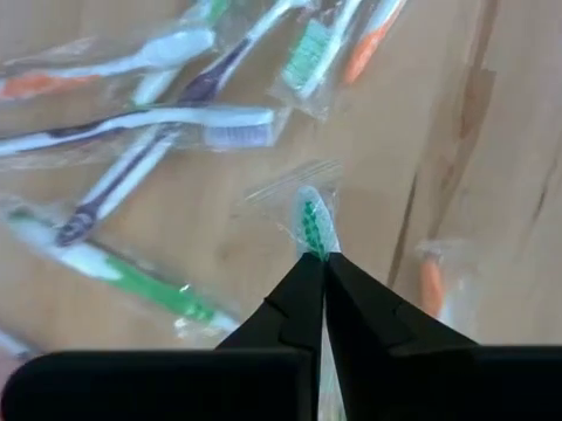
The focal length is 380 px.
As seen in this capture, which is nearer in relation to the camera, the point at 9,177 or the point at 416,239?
the point at 416,239

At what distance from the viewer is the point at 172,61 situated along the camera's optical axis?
0.164 metres

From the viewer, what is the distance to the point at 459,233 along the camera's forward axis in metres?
0.168

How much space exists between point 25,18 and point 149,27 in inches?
2.60

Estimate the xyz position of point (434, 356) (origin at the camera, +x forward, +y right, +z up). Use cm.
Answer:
(4.3, 1.8, -1.7)

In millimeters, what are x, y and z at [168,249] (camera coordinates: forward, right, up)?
(189, -55, -19)

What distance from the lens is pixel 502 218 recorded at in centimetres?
16.4

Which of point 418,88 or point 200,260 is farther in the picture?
point 200,260

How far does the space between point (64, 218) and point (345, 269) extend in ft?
0.511

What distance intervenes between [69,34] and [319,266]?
0.177m

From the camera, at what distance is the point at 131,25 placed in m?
0.182

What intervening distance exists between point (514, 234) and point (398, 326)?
131 millimetres

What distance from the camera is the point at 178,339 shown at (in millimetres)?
192

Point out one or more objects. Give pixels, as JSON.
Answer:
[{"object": "green-bristled brush", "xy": [312, 222]}]

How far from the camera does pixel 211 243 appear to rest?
0.608ft

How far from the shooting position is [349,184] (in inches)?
6.82

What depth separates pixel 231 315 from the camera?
18.6cm

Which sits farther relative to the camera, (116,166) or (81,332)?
(81,332)
